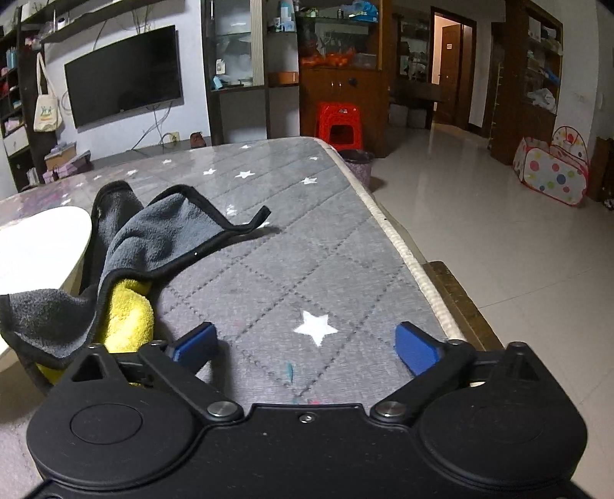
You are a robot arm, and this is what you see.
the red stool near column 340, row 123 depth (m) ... 1.867
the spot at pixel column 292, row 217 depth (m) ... 0.268
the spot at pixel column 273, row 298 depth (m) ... 0.184
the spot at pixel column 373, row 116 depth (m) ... 2.182
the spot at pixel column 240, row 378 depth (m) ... 0.137
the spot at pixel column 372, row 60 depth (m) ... 1.952
